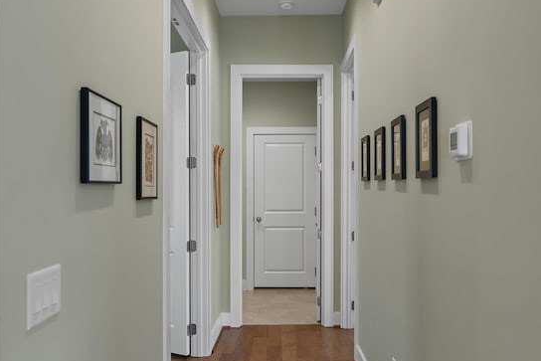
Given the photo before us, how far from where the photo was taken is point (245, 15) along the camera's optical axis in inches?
176

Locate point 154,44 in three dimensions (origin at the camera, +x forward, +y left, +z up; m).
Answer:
(2.17, 0.51, 0.60)

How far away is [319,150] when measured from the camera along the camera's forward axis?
4526 mm

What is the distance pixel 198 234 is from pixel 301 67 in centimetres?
183

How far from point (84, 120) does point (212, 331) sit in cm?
283

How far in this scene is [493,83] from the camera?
50.7 inches

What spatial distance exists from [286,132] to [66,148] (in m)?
4.98

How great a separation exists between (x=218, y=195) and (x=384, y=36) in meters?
1.95

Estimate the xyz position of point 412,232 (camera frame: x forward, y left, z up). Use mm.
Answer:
(2115, -617, -225)

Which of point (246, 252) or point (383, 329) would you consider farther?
point (246, 252)

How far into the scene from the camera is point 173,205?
3639 millimetres

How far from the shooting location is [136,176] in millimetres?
1928

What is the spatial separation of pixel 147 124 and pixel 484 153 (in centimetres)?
131

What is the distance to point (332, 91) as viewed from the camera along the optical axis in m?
4.40

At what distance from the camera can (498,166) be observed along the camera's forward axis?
4.12 feet

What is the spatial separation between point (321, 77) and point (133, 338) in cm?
317

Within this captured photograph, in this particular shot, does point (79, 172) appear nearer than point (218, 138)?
Yes

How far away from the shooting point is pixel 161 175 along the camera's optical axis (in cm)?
228

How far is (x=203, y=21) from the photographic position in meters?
3.55

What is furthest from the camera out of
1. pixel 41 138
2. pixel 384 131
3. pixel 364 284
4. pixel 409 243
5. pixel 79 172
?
pixel 364 284

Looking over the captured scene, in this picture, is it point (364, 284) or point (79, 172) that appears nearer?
point (79, 172)

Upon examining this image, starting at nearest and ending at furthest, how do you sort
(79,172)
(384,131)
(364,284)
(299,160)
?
(79,172) < (384,131) < (364,284) < (299,160)

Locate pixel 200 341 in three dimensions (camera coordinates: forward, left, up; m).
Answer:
(3.68, 0.53, -1.21)
